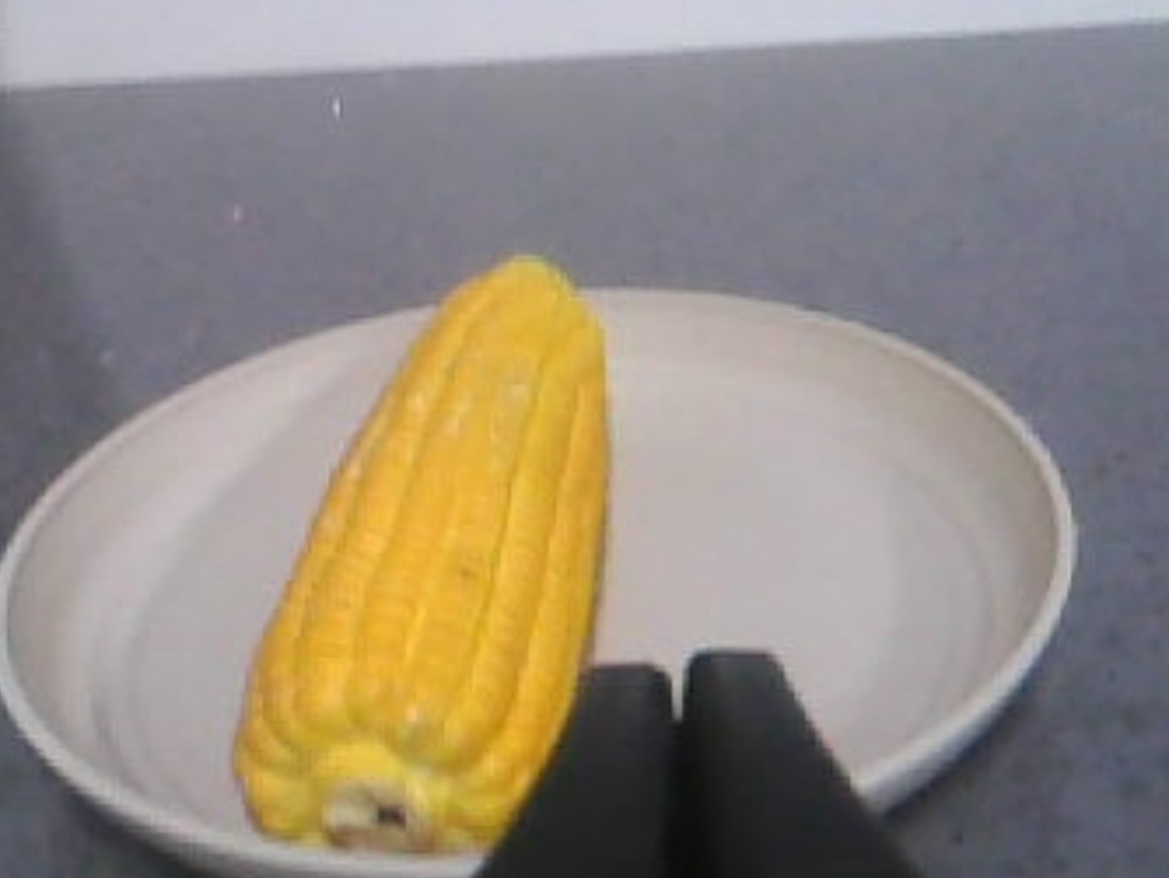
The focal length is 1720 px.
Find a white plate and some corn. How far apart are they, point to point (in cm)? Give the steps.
White plate: at (831, 501), depth ≈ 36.6 cm
Corn: at (418, 659), depth ≈ 25.0 cm
Offset across the image ≈ 7.2 cm
Depth offset = 36.6 - 25.0 = 11.6 cm
Total distance = √(offset across the image² + depth offset²) = √(7.2² + 11.6²) = 13.7 cm
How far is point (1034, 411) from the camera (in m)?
0.409
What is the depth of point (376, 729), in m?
0.246
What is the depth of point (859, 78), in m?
0.657
